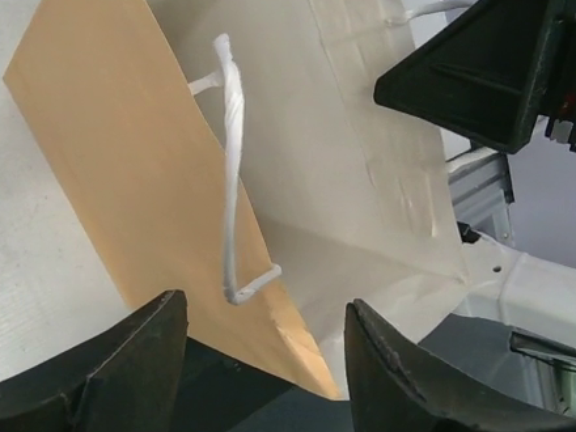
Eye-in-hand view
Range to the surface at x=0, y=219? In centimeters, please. 38.3 cm
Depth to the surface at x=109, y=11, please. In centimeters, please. 19.4 cm
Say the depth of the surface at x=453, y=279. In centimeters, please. 28.3 cm
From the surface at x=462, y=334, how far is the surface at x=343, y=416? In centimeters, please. 22.6 cm
